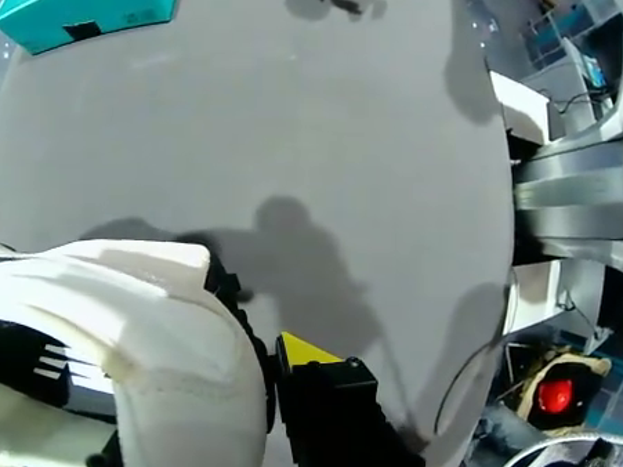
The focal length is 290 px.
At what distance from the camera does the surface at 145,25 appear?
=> 32.5 centimeters
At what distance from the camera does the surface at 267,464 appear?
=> 38.1 centimeters
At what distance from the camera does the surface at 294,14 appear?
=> 37.6 centimeters
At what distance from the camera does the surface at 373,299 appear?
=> 40.4 centimeters
